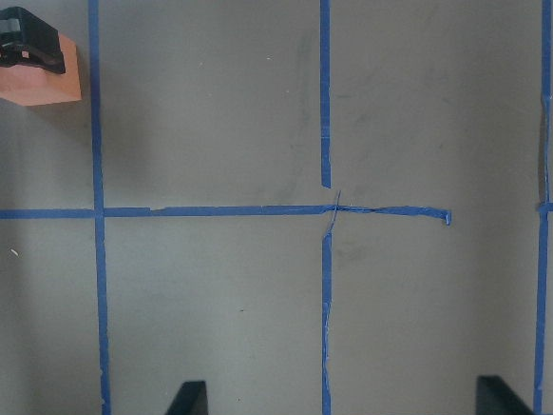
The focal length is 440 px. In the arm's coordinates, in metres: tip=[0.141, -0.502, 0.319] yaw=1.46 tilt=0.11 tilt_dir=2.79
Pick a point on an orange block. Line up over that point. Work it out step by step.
Orange block: at (28, 86)
Spot straight below the gripper: (312, 282)
Offset right in the picture ≈ -0.259 m
Offset up in the picture ≈ 0.198 m
Picture right, in the arm's axes = (cos(yaw), sin(yaw)) = (cos(1.46), sin(1.46)) = (0.111, 0.994)
Picture up, in the arm's axes = (-sin(yaw), cos(yaw)) = (-0.994, 0.111)
Move = offset right · picture right + offset up · picture up = -0.259 · (0.111, 0.994) + 0.198 · (-0.994, 0.111) = (-0.226, -0.235) m
New position = tip + move = (0.141, -0.502) + (-0.226, -0.235) = (-0.085, -0.737) m
Distance to move = √((-0.226)² + (-0.235)²) = 0.326 m
Lined up to begin with (within 0.02 m)? 0.326 ≥ 0.02, so no
